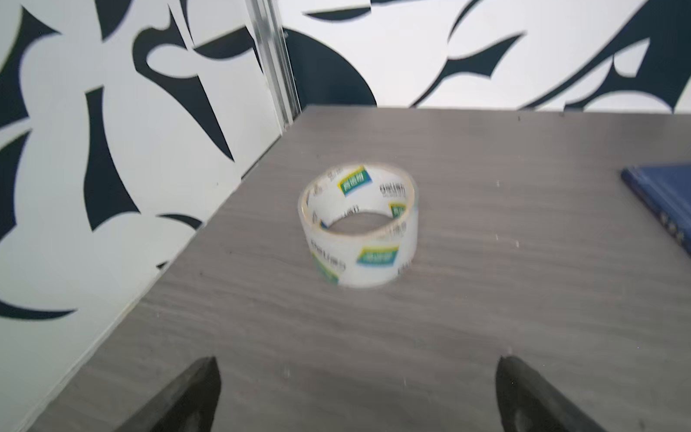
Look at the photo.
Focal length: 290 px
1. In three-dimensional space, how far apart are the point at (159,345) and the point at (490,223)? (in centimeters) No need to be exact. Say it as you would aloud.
twenty-seven centimetres
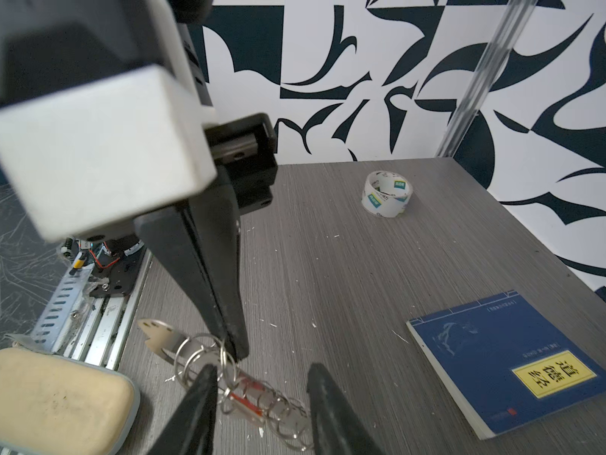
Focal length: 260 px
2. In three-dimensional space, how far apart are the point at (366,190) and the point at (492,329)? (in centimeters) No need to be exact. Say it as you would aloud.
twenty-eight centimetres
